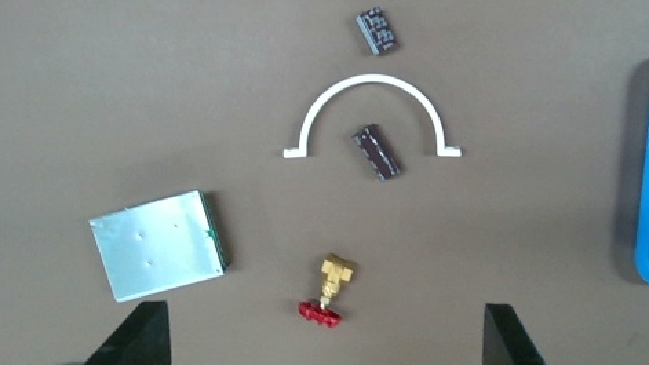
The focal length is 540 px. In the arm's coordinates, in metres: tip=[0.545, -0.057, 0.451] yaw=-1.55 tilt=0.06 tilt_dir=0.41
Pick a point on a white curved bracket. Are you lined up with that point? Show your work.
White curved bracket: at (445, 152)
Going straight down, the gripper lands at: (360, 170)
Gap right in the image ≈ 0.095 m
Gap up in the image ≈ 0.021 m
Image right, in the arm's axes = (cos(yaw), sin(yaw)) = (cos(-1.55), sin(-1.55)) = (0.021, -1.000)
Image up, in the arm's axes = (-sin(yaw), cos(yaw)) = (1.000, 0.021)
Move = gap right × image right + gap up × image up = 0.095 × (0.021, -1.000) + 0.021 × (1.000, 0.021) = (0.023, -0.095) m
Target = tip + move = (0.545, -0.057) + (0.023, -0.095) = (0.568, -0.152) m
Distance to move = √(0.023² + (-0.095)²) = 0.098 m
Lined up (within 0.02 m)? 0.098 ≥ 0.02, so no
